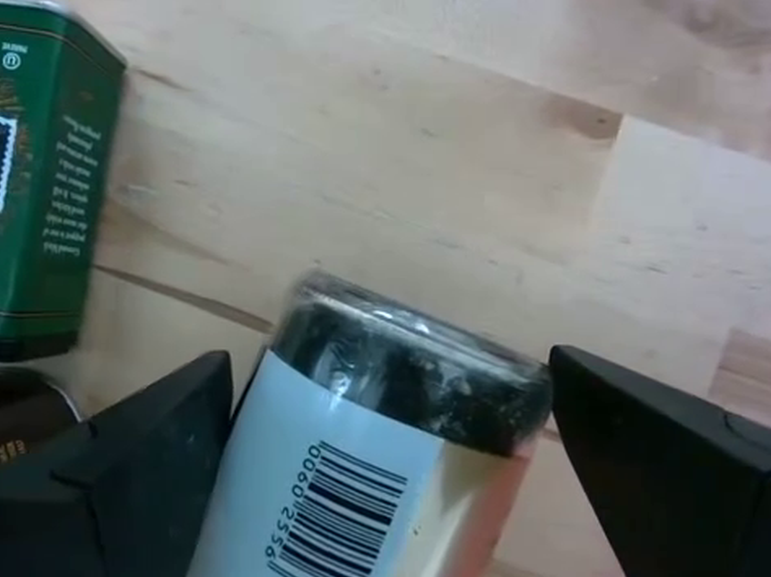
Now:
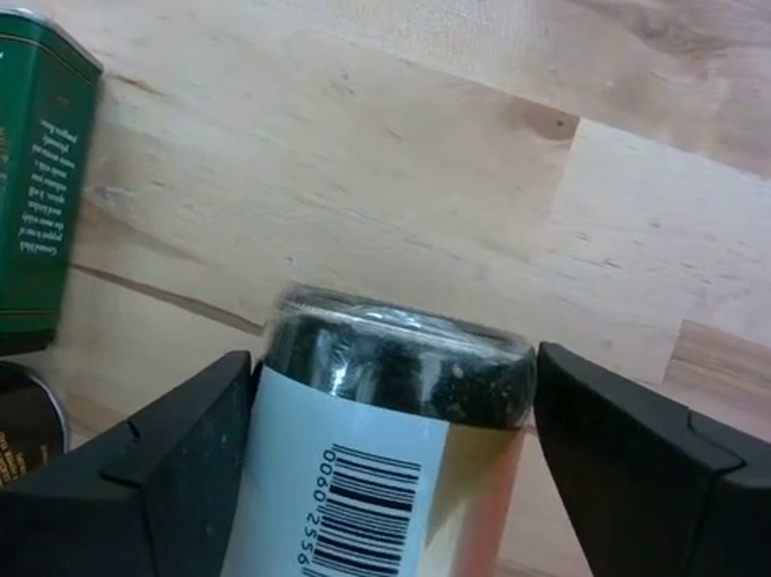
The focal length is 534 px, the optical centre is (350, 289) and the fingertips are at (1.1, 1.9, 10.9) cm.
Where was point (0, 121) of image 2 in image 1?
[24, 117]
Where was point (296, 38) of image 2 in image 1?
[327, 31]
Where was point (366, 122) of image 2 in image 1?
[398, 119]
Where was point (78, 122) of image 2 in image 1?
[102, 119]
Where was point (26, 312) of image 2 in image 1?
[49, 315]
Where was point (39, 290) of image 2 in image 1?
[62, 292]
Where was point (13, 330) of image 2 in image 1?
[36, 333]
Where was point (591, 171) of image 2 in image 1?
[634, 171]
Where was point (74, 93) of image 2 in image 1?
[97, 89]
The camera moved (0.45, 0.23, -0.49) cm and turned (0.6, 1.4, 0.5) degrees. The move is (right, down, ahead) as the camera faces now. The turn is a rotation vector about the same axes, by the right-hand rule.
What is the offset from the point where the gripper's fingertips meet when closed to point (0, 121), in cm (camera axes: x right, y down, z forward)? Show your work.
In image 1: (24, 117)
Lens distortion: small
With the camera's turn undone = (24, 117) rotated by (-0.6, -1.4, -0.5) degrees = (5, 123)
Shift in x = 5 - 0 = 5 px, too small to triangulate
Estimated depth ≈ 11.7 cm
Right of the camera = (x - centre x) * depth / focal length = (0 - 350) * 11.7 / 534 = -7.7 cm
Down from the camera = (y - centre y) * depth / focal length = (121 - 289) * 11.7 / 534 = -3.7 cm
Offset = (right, down, depth) - fingertips = (-7.7, -3.7, 11.7) - (1.1, 1.9, 10.9) = (-8.8, -5.6, 0.8) cm
If I closed now, would that point be between the fingertips? no
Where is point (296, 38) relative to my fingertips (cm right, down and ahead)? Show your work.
In image 1: (327, 31)
Lens distortion: small
With the camera's turn undone = (327, 31) rotated by (-0.6, -1.4, -0.5) degrees = (312, 38)
Shift in x = 312 - 296 = 16 px
Pixels from centre = 312 - 350 = -38 px
Depth = (focal length * move right - pixels from centre * move ahead) / shift = (534 * 0.45 - (-38) * (-0.49)) / 16 = (240.3 - 18.62) / 16 = 221.68 / 16 = 13.9 cm
Right of the camera = (x - centre x) * depth / focal length = (296 - 350) * 13.9 / 534 = -1.4 cm
Down from the camera = (y - centre y) * depth / focal length = (38 - 289) * 13.9 / 534 = -6.5 cm
Offset = (right, down, depth) - fingertips = (-1.4, -6.5, 13.9) - (1.1, 1.9, 10.9) = (-2.5, -8.4, 3.0) cm
If I closed now, would that point be between the fingertips? no
